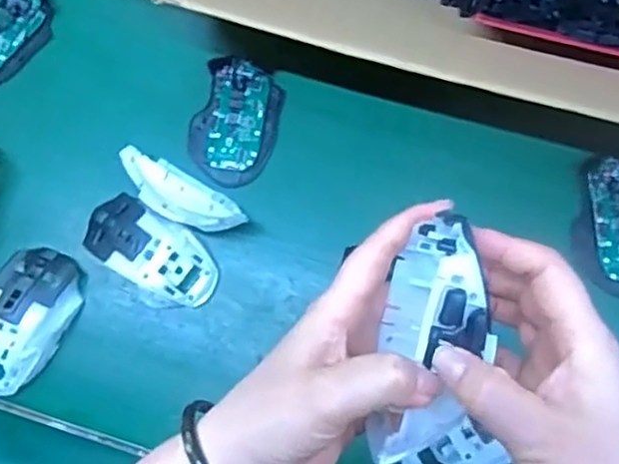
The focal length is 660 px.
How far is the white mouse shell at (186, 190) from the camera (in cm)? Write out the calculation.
Opposite edges: (120, 150), (245, 223)
True span ~ 11.7 cm
Apparent span = sqrt((245 - 120)**2 + (223 - 150)**2) = 145 px
Distance = focal length * true span / apparent span = 660 * 11.7 / 145 = 53.3 cm
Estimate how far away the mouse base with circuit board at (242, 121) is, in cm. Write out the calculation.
Opposite edges: (253, 63), (217, 183)
True span ~ 11.0 cm
Apparent span = sqrt((253 - 217)**2 + (183 - 63)**2) = 125 px
Distance = focal length * true span / apparent span = 660 * 11.0 / 125 = 58.1 cm
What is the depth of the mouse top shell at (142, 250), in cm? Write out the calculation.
Opposite edges: (91, 213), (215, 289)
True span ~ 11.8 cm
Apparent span = sqrt((215 - 91)**2 + (289 - 213)**2) = 145 px
Distance = focal length * true span / apparent span = 660 * 11.8 / 145 = 53.7 cm
